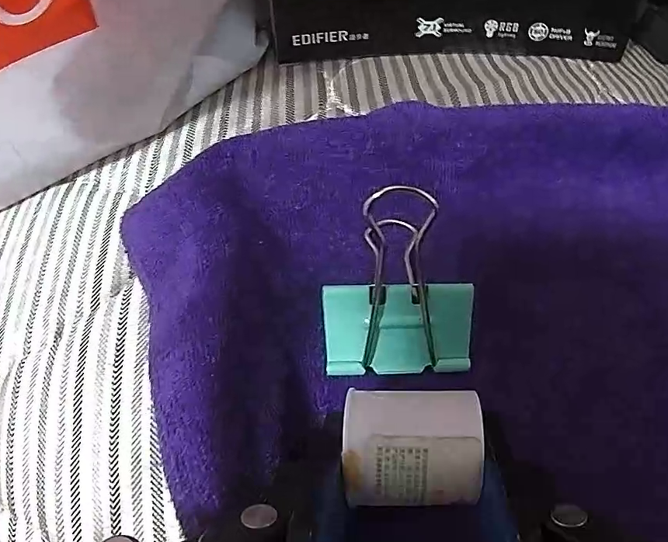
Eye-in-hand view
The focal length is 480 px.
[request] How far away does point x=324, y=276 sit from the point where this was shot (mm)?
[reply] 149 millimetres
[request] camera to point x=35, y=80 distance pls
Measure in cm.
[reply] 14.3 centimetres
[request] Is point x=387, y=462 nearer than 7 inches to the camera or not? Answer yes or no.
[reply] Yes
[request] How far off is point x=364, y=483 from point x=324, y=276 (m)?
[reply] 0.070 metres
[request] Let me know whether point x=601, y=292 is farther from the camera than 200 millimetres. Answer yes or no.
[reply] No
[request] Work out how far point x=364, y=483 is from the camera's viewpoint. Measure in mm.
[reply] 96 millimetres
